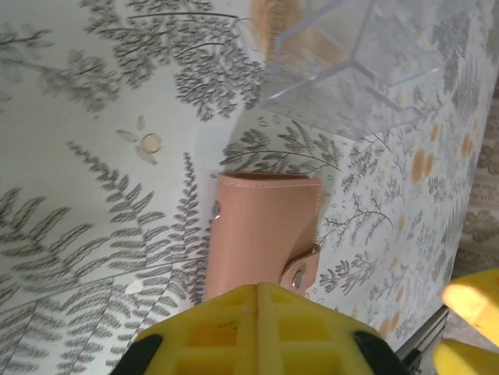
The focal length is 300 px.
Compute the distance along the gripper's forward axis from the finger tips to the card holder at (266,214). Roughly is fine.
Answer:
Approximately 2 in
